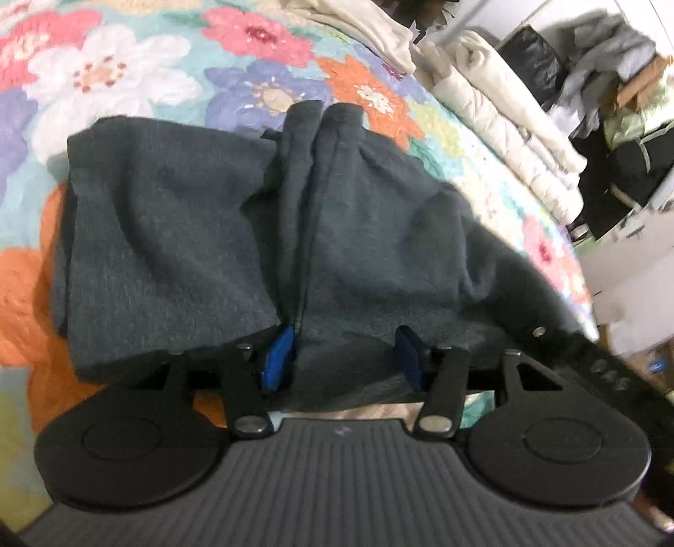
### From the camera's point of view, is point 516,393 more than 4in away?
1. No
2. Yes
1. No

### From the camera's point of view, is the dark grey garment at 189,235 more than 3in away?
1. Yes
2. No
1. Yes

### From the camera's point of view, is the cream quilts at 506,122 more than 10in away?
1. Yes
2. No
1. Yes

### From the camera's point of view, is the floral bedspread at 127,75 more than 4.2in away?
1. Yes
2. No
1. Yes

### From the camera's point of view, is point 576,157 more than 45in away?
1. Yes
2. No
2. No

